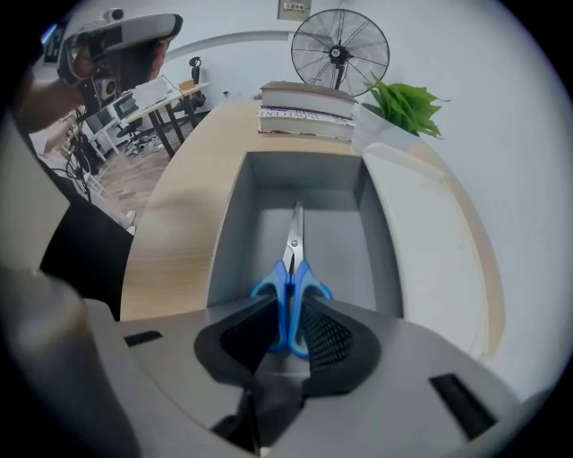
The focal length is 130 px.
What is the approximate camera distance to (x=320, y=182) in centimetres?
16.0

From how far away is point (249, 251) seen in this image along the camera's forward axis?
0.433ft

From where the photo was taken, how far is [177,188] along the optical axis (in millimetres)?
167

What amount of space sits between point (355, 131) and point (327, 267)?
0.717 feet

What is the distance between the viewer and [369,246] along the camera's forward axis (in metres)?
0.134

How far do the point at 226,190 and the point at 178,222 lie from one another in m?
0.074

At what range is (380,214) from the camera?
4.37 inches

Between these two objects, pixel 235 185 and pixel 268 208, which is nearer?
pixel 235 185

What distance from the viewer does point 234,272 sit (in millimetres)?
106

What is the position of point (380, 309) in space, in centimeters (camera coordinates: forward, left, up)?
(10.2, -8.6, -7.4)

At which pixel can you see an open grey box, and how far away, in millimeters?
(228, 233), 98 millimeters

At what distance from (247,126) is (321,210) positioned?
273 mm

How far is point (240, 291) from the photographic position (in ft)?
0.381

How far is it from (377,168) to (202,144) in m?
0.306

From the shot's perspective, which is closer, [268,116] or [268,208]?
[268,208]

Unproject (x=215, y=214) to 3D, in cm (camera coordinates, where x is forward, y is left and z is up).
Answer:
(15.0, 8.8, 1.9)

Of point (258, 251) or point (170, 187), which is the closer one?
point (258, 251)

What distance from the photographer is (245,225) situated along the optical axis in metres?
0.133
